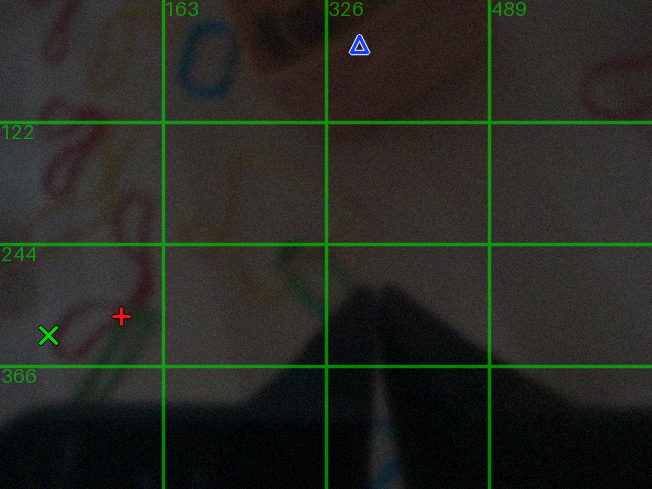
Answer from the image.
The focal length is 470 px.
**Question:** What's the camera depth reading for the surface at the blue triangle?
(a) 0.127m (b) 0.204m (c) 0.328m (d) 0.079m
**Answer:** (b)

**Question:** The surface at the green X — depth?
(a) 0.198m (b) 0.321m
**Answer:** (b)

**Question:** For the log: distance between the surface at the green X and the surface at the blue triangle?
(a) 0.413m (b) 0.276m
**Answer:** (b)

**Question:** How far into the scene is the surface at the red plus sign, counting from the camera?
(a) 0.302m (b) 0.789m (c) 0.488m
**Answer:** (a)

